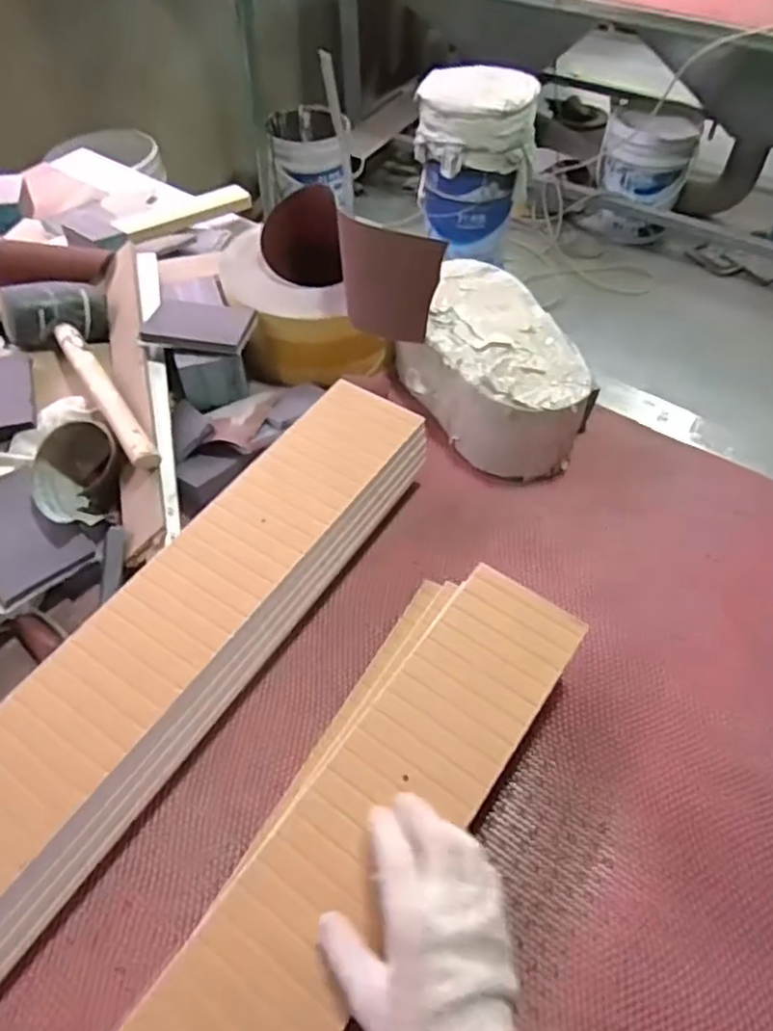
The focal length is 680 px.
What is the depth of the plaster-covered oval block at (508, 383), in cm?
86.2
